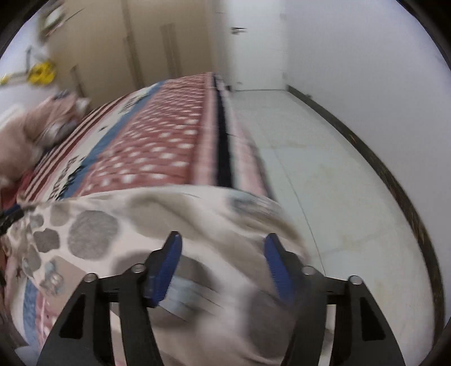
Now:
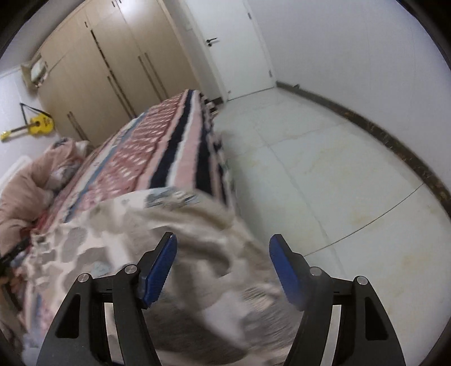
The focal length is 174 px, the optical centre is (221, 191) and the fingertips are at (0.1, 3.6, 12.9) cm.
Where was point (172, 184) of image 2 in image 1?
[247, 189]
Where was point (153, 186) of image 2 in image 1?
[222, 184]
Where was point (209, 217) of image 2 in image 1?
[287, 230]
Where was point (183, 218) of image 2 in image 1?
[270, 230]
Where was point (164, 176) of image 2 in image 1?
[228, 174]
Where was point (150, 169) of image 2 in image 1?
[206, 159]
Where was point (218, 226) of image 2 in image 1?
[291, 237]
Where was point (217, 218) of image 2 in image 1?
[294, 231]
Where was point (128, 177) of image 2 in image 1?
[172, 161]
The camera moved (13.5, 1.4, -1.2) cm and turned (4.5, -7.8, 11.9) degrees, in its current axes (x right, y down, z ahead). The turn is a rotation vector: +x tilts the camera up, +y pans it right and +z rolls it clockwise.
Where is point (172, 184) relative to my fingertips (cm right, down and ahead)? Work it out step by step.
Same point in image 1: (247, 189)
Lens distortion: small
Corrected for the turn = (247, 189) rotated by (-4.5, 7.8, -11.9) degrees = (272, 195)
Disparity in x = 272 - 172 = 100 px
Pixels from centre = 272 - 221 = 51 px
Depth = (focal length * move right - pixels from centre * move ahead) / disparity = (174 * 13.5 - 51 * (-1.2)) / 100 = (2349 - (-61.2)) / 100 = 2410.2 / 100 = 24.1 cm
Right of the camera = (x - centre x) * depth / focal length = (172 - 221) * 24.1 / 174 = -6.8 cm
Down from the camera = (y - centre y) * depth / focal length = (184 - 191) * 24.1 / 174 = -1.0 cm
From the fingertips = (right, down, depth) - fingertips = (-6.8, -1.0, 24.1) - (0.1, 3.6, 12.9) = (-6.9, -4.6, 11.2) cm
Between the fingers? no
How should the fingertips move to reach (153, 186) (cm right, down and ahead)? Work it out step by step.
Same point in image 1: (222, 184)
Lens distortion: small
Corrected for the turn = (222, 184) rotated by (-4.5, 7.8, -11.9) degrees = (246, 195)
Disparity in x = 246 - 153 = 93 px
Pixels from centre = 246 - 221 = 25 px
Depth = (focal length * move right - pixels from centre * move ahead) / disparity = (174 * 13.5 - 25 * (-1.2)) / 93 = (2349 - (-30)) / 93 = 2379 / 93 = 25.6 cm
Right of the camera: about -10.6 cm
Down from the camera: about -0.8 cm
From the fingertips = (right, down, depth) - fingertips = (-10.6, -0.8, 25.6) - (0.1, 3.6, 12.9) = (-10.7, -4.4, 12.7) cm
Between the fingers? no
